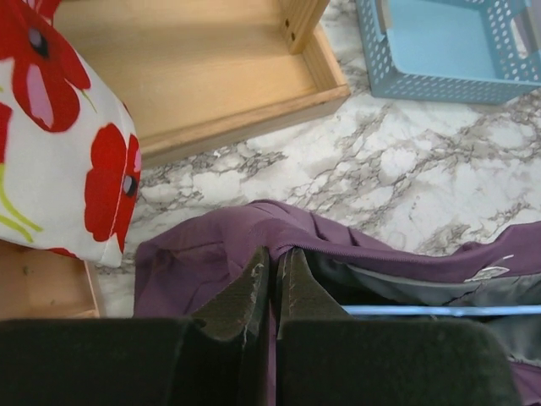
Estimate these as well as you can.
### Which is the closer of the two, pixel (x=222, y=369) or the floral cloth near (x=20, y=128)?
A) the floral cloth near (x=20, y=128)
B) pixel (x=222, y=369)
B

### At what distance from the camera does pixel (x=367, y=30) appear?
A) 83.7 centimeters
B) 34.8 centimeters
C) 54.0 centimeters
C

### What depth would a depth sensor at the camera report for pixel (x=476, y=94)?
A) 55.6 centimeters
B) 32.9 centimeters
A

### Pick the farther one: pixel (x=57, y=172) or pixel (x=73, y=52).
A) pixel (x=57, y=172)
B) pixel (x=73, y=52)
B

### Measure the floral cloth near (x=20, y=128) to pixel (x=427, y=128), straight line.
A) 106.1 centimeters
B) 55.5 centimeters
B

### Please tell me whether pixel (x=427, y=128) or pixel (x=151, y=117) is farther from the camera.
A) pixel (x=151, y=117)
B) pixel (x=427, y=128)
B

